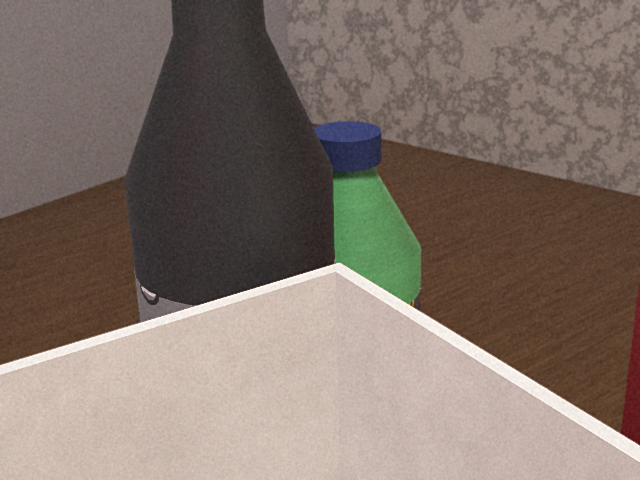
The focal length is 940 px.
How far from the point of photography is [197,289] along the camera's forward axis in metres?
0.322

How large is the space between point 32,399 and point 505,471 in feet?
0.425

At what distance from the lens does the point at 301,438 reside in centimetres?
31.7

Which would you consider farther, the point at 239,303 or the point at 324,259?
the point at 324,259

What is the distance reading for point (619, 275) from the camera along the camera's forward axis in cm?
263.7

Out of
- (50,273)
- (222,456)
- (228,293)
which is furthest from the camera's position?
(50,273)

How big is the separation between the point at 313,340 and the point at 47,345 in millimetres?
2178

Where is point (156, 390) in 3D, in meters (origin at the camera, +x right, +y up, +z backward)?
(-0.048, -0.045, -0.278)

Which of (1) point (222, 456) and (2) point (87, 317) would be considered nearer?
(1) point (222, 456)

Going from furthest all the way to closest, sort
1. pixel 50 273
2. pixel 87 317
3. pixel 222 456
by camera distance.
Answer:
pixel 50 273
pixel 87 317
pixel 222 456

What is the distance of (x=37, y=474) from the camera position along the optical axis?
0.869 ft

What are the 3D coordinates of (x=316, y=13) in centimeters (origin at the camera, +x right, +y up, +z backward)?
(-1.4, 93.5, -386.9)

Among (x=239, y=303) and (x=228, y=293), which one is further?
(x=228, y=293)

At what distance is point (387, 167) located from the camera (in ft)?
11.571

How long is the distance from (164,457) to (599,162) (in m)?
3.150

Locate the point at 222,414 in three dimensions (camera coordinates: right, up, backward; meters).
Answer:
(-0.031, -0.055, -0.295)

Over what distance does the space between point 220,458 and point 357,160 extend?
0.145 metres

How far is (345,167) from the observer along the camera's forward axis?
0.392 metres

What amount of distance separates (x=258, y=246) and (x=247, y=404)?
0.053 metres

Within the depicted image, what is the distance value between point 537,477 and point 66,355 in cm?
13.0

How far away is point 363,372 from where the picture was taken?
0.301 m

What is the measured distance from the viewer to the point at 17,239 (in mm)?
2989

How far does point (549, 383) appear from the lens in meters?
2.139
